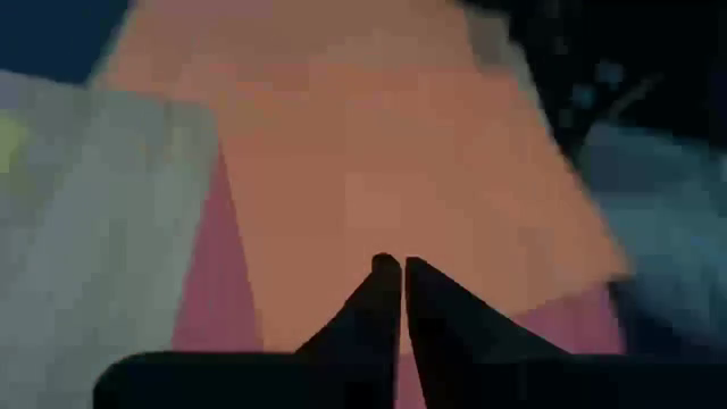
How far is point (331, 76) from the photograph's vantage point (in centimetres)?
30.6

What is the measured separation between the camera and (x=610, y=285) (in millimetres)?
285

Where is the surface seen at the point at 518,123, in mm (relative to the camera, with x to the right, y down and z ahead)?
(143, -80, 346)

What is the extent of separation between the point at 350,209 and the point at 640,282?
0.24m

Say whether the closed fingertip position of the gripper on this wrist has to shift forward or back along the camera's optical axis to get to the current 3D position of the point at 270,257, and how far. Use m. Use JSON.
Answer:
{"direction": "forward", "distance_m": 0.109}

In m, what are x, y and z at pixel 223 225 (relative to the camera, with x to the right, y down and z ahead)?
(-0.085, 0.010, 0.218)

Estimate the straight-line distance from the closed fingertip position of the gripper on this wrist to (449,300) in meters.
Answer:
0.04

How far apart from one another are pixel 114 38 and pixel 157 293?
19.4cm

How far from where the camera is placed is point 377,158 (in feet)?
0.92

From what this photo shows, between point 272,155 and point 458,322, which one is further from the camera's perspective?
point 272,155

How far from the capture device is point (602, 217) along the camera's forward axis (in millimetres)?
318

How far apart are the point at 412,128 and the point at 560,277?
0.16 metres

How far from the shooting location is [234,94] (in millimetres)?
268

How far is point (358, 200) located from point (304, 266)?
0.06m

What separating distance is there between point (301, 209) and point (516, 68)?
11.42 inches

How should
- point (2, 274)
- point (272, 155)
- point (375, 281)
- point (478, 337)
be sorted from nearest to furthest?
point (478, 337), point (375, 281), point (2, 274), point (272, 155)

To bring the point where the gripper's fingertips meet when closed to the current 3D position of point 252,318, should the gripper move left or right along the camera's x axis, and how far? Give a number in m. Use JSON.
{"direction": "left", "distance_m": 0.072}

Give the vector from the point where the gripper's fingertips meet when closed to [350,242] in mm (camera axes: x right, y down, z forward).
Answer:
(-21, 3, 130)

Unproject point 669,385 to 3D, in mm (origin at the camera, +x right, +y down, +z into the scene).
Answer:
(29, 17, 34)

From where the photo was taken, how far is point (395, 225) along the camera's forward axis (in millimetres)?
256

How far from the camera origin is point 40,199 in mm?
193

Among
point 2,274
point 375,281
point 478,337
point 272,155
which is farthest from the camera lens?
point 272,155

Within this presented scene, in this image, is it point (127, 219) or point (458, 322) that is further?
point (127, 219)

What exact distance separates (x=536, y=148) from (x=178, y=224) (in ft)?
0.98

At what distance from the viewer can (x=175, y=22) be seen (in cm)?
28.3

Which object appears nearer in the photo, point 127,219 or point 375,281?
point 375,281

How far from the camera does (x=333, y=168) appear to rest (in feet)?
0.86
